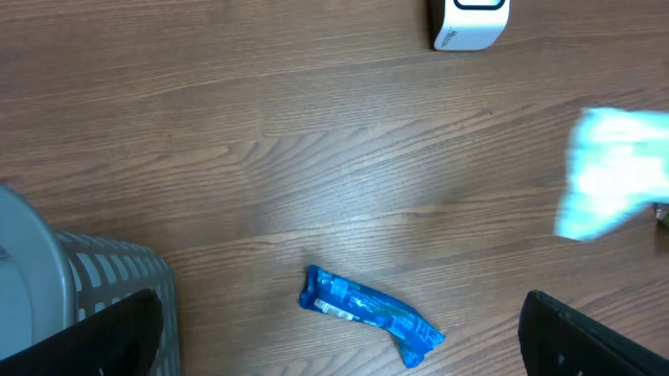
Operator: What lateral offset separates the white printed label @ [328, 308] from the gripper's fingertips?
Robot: Left: 0.9 cm.
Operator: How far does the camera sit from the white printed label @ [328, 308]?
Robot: Roughly 40.2 cm.
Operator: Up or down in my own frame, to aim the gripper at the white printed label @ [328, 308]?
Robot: Down.
